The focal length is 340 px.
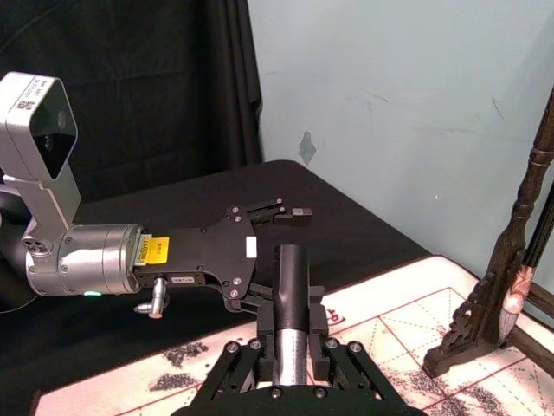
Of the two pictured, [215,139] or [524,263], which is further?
[215,139]

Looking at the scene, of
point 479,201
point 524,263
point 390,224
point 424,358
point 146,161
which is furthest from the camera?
point 146,161

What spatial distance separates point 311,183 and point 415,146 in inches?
9.17

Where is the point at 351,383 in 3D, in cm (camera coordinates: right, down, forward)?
(2.9, 6.6, 12.8)

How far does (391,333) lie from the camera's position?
342 millimetres

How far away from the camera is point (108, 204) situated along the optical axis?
63.8 cm

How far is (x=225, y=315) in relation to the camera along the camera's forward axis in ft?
1.25

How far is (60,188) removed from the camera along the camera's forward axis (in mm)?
206

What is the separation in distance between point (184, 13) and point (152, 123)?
0.26m

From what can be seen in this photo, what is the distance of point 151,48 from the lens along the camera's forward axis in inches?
30.11

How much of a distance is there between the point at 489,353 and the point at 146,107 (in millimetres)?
798

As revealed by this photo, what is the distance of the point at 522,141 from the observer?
1.062ft

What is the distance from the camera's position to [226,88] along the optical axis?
794 mm

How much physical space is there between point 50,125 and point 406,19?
40.9cm

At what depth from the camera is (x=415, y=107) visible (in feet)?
1.41

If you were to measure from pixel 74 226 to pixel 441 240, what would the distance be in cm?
40.7

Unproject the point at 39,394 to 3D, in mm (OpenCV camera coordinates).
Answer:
(-219, 173, 314)

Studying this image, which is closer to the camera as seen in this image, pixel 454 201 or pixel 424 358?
pixel 424 358

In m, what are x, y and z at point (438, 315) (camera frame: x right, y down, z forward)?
(0.171, 0.113, 0.354)

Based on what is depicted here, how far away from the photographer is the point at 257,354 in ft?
0.47

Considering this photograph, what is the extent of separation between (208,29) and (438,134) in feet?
2.02

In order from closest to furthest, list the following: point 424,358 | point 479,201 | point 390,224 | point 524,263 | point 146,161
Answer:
point 524,263
point 424,358
point 479,201
point 390,224
point 146,161
